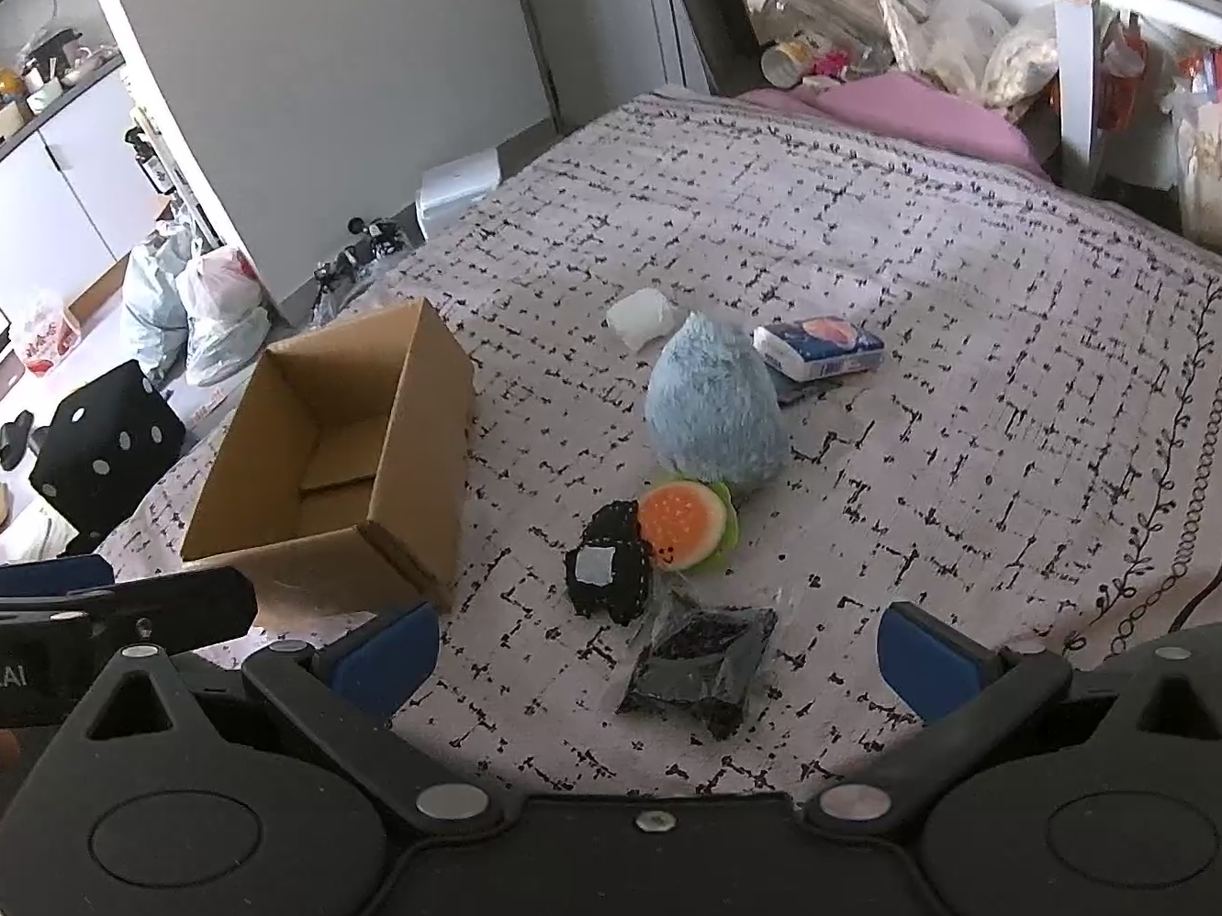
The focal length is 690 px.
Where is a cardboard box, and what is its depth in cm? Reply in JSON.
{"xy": [332, 491], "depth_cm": 47.2}
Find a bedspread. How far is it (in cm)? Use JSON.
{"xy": [1057, 458], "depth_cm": 36.6}
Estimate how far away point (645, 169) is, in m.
0.661
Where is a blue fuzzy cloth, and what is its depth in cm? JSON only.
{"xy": [715, 425], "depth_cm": 34.8}
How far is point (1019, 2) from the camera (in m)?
0.769
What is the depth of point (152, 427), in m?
1.135
